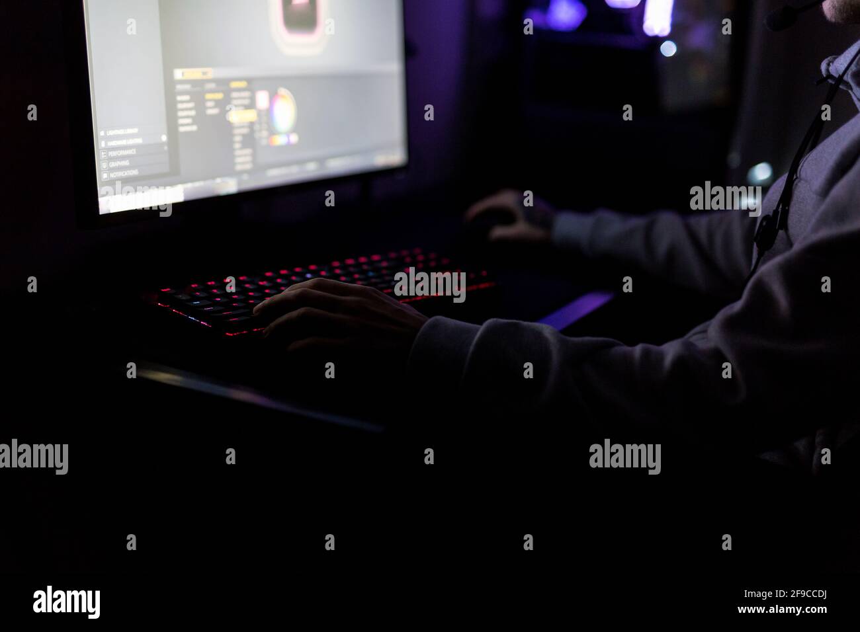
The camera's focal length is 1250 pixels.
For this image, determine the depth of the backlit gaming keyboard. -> It's 141 centimetres away.
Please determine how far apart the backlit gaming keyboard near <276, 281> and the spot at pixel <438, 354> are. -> About 26 centimetres, straight-line.
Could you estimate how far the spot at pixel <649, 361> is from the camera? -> The depth is 124 centimetres.
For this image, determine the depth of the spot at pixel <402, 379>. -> I'd estimate 126 centimetres.
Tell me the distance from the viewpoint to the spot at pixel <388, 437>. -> I'd say 118 centimetres.
